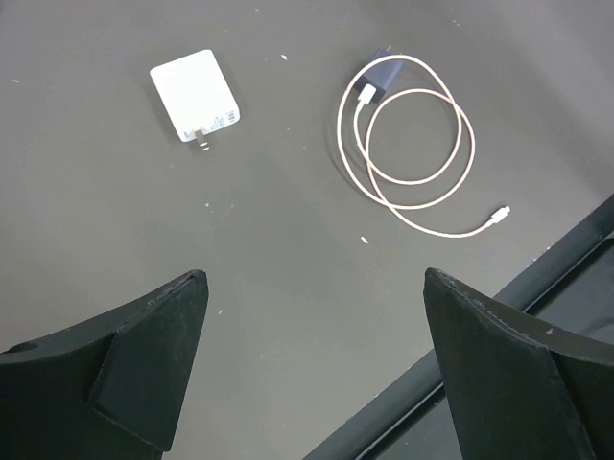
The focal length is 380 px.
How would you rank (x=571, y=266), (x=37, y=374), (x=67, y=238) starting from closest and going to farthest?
(x=37, y=374) < (x=67, y=238) < (x=571, y=266)

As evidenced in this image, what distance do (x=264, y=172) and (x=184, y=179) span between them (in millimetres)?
69

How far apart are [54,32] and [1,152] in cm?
11.4

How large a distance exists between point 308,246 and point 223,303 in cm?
8.8

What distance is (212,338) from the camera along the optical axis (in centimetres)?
31.6

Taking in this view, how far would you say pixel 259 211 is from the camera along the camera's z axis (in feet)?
1.089

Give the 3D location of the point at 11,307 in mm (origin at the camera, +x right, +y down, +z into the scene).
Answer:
(-240, 61, 295)

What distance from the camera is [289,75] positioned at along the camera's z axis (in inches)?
13.69

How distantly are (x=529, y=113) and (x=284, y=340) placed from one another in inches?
13.13

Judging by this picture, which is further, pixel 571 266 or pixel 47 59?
pixel 571 266

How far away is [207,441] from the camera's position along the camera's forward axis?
0.308 metres

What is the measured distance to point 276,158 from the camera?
339mm

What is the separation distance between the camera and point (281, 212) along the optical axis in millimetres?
335

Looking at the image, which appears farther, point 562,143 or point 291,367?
point 562,143

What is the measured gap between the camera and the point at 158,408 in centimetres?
10.5

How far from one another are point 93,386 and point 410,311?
0.995 feet

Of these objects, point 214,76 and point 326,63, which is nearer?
point 214,76

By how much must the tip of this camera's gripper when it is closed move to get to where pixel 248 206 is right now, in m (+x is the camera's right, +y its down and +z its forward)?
(-0.056, -0.040, 0.182)

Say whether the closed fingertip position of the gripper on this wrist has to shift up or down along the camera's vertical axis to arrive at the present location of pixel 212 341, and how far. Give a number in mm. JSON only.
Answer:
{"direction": "down", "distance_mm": 75}

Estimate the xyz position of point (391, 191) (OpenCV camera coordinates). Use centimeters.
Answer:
(7.5, -3.7, 35.2)

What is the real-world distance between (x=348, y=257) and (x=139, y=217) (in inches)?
7.26

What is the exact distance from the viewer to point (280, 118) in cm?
34.3

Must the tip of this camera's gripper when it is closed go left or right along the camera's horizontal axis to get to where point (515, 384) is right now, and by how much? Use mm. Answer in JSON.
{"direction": "right", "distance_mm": 43}

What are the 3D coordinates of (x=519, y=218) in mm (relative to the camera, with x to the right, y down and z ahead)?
(206, -13, 369)

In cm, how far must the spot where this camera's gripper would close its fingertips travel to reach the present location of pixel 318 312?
19.0

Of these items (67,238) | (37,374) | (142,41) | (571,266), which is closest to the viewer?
(37,374)

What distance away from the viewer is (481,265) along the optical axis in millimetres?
359
